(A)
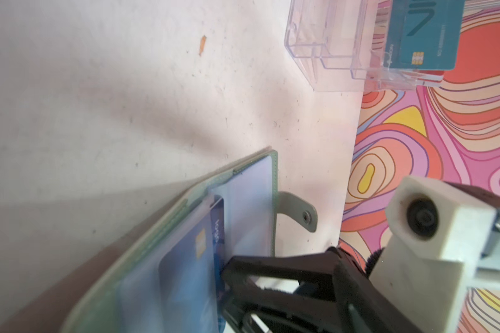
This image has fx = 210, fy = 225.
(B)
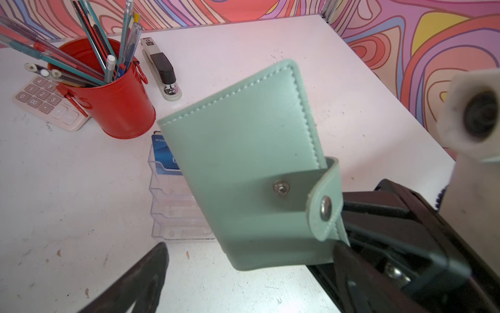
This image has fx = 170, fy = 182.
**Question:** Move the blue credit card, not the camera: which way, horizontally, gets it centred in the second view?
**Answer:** right

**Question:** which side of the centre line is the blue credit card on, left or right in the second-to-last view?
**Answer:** right

